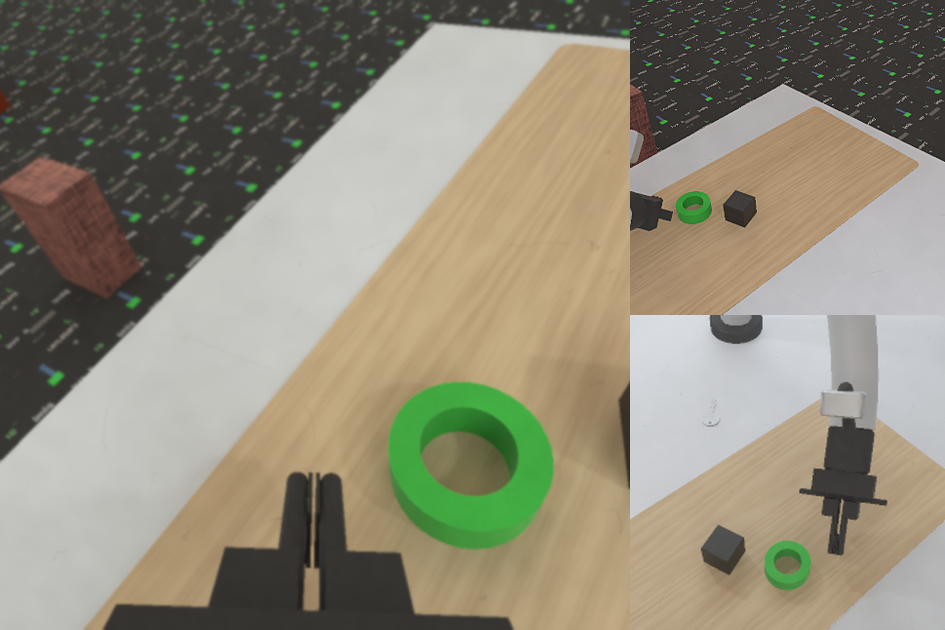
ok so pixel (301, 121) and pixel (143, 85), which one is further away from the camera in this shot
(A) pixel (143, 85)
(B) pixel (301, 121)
(A)
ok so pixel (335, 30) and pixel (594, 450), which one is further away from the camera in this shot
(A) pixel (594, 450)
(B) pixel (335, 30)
(B)
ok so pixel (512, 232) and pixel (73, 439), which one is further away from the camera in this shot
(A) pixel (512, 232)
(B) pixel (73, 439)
(A)
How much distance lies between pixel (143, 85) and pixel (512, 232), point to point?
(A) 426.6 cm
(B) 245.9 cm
(B)
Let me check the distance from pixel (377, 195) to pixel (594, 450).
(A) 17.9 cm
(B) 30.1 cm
(A)
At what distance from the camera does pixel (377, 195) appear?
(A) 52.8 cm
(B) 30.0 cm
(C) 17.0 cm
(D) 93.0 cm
(B)
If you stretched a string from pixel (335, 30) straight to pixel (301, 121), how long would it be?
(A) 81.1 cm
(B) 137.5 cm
(A)
